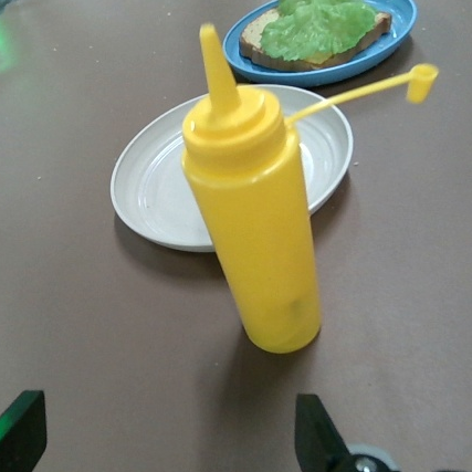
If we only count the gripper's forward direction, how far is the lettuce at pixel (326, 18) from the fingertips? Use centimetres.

About 29 cm.

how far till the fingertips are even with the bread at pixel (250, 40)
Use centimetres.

About 34 cm.

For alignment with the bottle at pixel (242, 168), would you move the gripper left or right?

Right.

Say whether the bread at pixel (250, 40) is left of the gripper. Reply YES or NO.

NO.

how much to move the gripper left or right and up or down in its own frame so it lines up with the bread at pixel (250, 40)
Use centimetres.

Right 7 cm, up 25 cm.

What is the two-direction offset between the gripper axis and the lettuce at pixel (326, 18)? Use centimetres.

Right 14 cm, up 26 cm.

